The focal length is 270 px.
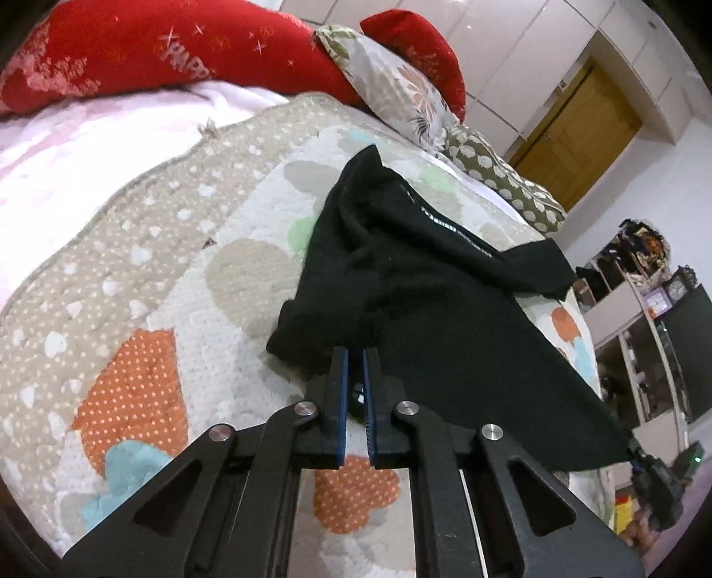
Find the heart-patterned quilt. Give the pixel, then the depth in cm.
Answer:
(147, 276), 15.2 cm

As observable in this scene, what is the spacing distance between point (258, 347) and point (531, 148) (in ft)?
9.843

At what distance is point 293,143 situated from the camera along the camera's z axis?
0.329 m

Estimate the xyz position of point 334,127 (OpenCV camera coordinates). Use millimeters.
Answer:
(-31, -285, 416)

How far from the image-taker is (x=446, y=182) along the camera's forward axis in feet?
1.540

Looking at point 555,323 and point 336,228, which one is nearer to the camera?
point 336,228

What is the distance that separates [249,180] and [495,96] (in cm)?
210.1

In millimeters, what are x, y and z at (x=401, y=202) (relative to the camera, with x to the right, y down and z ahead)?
(56, -100, 297)

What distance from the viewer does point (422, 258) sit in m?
0.268

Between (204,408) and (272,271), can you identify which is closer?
(204,408)

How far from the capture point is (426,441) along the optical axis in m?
0.062

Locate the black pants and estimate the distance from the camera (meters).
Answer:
[401, 276], 0.231 meters

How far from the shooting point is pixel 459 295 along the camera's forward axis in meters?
0.261

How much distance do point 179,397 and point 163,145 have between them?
29.3 cm

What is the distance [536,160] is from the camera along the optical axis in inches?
82.42

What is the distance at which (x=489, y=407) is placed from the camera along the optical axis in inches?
7.98

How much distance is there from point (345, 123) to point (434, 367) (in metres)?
0.461

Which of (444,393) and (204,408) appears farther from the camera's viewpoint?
(444,393)

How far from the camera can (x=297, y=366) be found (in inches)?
6.62
